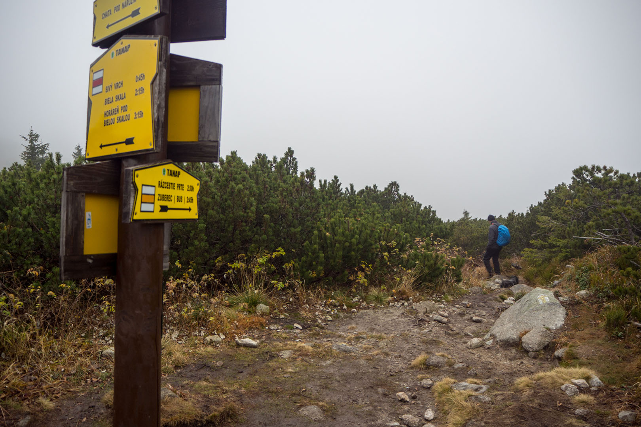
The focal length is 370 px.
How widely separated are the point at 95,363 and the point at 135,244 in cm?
241

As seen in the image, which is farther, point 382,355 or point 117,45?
point 382,355

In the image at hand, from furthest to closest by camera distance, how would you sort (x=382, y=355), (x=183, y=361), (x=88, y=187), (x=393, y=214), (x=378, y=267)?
(x=393, y=214), (x=378, y=267), (x=382, y=355), (x=183, y=361), (x=88, y=187)

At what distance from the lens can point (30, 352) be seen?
11.4 feet

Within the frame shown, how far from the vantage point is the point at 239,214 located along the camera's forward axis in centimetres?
629

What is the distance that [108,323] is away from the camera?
4.65m

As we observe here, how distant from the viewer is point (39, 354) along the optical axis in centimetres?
350

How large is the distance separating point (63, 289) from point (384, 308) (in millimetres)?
5135

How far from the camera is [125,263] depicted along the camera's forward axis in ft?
7.16

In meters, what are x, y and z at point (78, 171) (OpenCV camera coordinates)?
(-1.36, -0.23, 2.05)

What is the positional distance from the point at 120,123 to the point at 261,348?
3464 millimetres

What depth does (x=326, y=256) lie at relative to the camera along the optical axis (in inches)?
278

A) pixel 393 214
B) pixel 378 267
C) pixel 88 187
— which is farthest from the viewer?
pixel 393 214

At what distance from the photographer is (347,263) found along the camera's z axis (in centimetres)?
737

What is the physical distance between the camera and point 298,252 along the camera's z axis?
725 cm

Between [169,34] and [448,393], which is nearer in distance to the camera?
[169,34]

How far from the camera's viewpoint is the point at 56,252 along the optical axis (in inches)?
181

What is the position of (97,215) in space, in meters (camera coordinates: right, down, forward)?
(-1.34, 0.01, 2.19)

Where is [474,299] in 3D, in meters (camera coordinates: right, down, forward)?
(3.53, 1.99, 8.40)

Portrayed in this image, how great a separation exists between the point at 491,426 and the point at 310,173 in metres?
5.90

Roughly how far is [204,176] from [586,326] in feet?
19.7

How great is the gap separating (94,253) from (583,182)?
41.5 ft

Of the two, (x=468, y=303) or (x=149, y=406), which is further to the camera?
(x=468, y=303)
